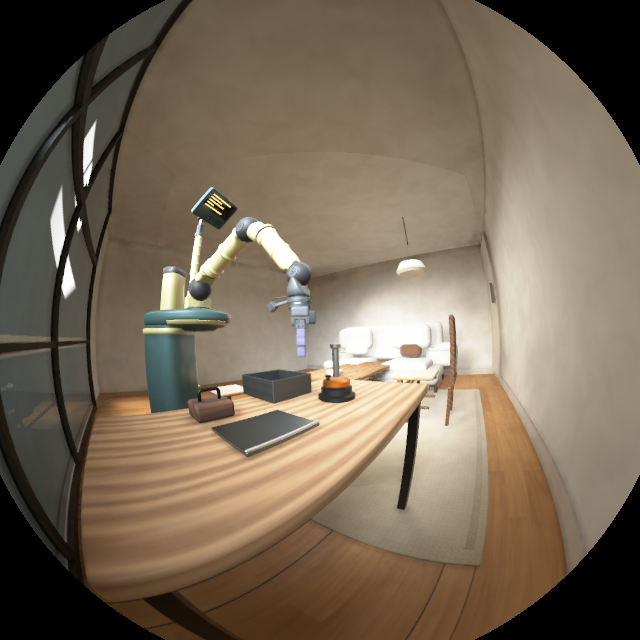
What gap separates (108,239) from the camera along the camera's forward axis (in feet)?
8.318

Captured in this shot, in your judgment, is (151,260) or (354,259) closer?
(151,260)

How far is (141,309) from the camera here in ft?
10.514

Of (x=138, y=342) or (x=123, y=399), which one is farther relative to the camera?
(x=138, y=342)

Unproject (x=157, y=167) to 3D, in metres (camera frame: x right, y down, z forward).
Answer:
(-1.908, -1.791, 1.535)

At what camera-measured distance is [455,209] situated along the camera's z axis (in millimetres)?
2726

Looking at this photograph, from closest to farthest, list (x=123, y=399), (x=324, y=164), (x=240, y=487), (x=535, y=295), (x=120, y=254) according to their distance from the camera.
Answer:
(x=240, y=487) → (x=535, y=295) → (x=324, y=164) → (x=123, y=399) → (x=120, y=254)

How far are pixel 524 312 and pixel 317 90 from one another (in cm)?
292.4

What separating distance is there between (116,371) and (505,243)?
259.00 inches

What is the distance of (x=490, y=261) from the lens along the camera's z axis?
2.978 metres

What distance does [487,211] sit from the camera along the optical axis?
94.22 inches

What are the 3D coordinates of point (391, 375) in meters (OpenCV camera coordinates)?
(1.266, 0.983, 3.565)

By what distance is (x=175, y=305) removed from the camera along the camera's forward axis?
83.6cm

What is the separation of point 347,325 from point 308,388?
5.303 meters

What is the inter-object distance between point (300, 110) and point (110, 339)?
4.582m

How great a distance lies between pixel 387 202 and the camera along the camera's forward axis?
9.213ft

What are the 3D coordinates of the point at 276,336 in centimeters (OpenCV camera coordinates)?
(-124.3, 47.1, 602.4)

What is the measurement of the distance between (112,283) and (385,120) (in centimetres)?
494.6

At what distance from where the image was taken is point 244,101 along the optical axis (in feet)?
3.476

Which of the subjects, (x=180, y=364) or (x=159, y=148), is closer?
(x=180, y=364)

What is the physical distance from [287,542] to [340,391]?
2.838 ft

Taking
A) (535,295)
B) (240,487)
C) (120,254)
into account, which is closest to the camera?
(240,487)

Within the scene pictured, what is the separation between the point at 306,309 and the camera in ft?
1.841
